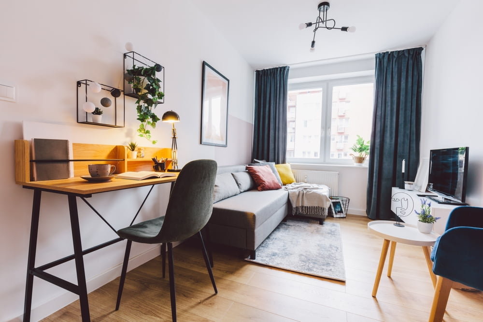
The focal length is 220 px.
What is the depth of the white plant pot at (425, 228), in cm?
149.7
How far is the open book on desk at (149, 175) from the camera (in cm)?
139.2
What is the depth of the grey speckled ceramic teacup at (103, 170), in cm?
119.0
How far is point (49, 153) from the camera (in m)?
1.179
